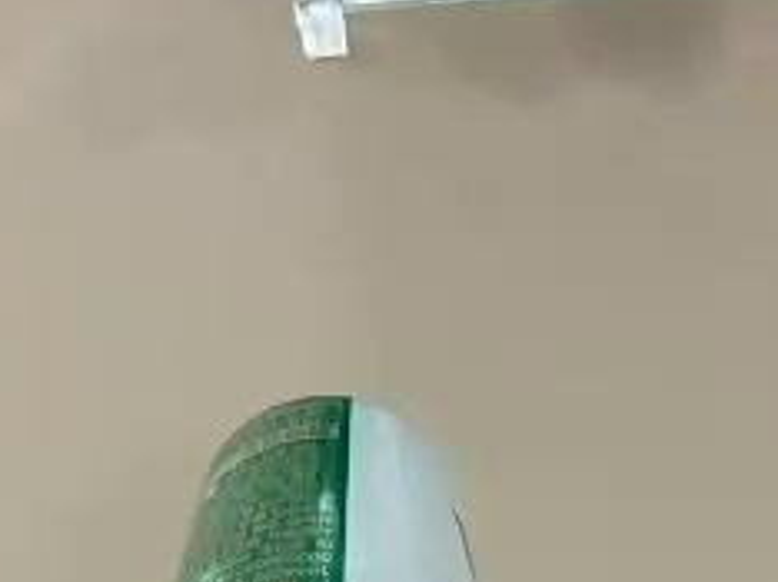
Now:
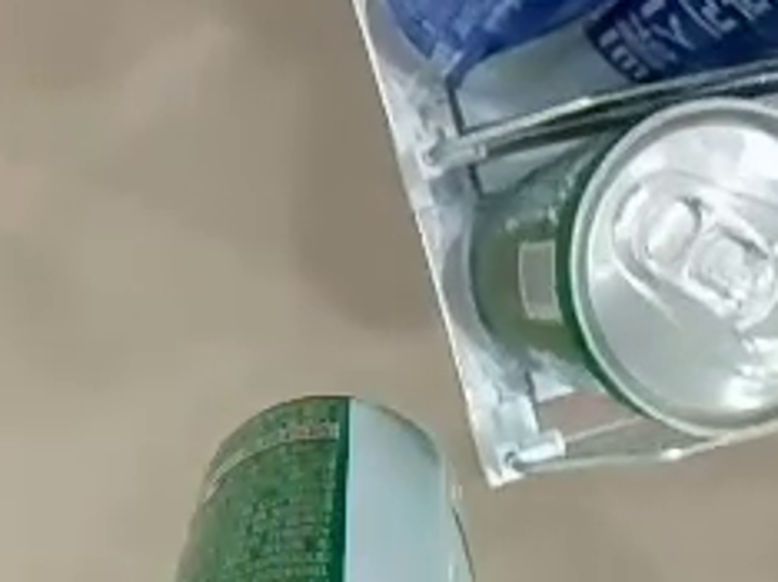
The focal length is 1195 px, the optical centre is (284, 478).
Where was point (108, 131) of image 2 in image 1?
out of view
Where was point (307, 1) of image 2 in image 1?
out of view
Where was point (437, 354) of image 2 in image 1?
out of view
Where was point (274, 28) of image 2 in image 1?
out of view
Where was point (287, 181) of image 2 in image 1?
out of view
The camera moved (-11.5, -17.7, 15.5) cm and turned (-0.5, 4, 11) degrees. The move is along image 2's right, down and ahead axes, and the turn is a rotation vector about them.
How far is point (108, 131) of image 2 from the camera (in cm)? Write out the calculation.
In image 1: out of view, so can't triangulate
Depth by eye ≈ 30.9 cm
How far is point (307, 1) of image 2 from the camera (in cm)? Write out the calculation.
In image 1: out of view, so can't triangulate
Depth by eye ≈ 30.2 cm
